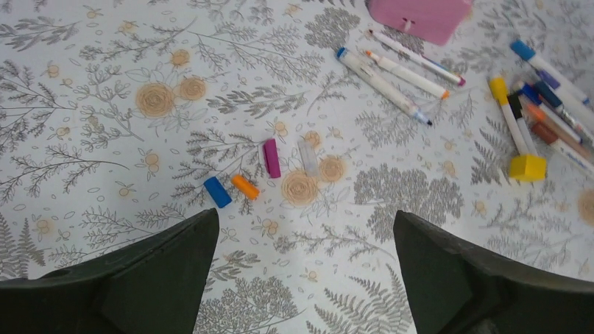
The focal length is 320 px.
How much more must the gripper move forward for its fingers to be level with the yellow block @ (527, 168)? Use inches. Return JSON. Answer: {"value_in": 6.3}
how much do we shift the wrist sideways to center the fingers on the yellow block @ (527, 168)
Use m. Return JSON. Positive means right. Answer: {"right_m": 0.252}
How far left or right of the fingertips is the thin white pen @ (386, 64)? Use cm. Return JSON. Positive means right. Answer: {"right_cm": 9.4}
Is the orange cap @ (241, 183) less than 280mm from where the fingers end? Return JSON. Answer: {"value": true}
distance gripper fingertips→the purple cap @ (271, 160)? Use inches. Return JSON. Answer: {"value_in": 7.6}
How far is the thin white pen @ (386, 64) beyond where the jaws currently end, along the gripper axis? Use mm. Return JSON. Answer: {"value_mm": 266}
